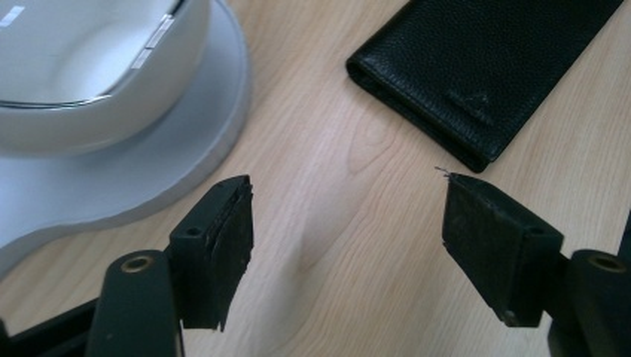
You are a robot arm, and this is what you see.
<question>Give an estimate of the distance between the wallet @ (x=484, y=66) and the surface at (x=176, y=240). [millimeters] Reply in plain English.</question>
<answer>~175mm</answer>
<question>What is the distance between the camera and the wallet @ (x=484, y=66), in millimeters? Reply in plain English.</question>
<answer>Roughly 172mm.</answer>
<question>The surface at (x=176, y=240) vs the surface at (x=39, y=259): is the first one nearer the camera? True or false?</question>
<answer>true</answer>
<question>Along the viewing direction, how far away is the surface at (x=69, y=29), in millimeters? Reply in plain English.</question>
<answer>Roughly 175mm.</answer>
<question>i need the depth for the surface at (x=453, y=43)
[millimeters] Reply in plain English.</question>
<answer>It's roughly 177mm from the lens.</answer>
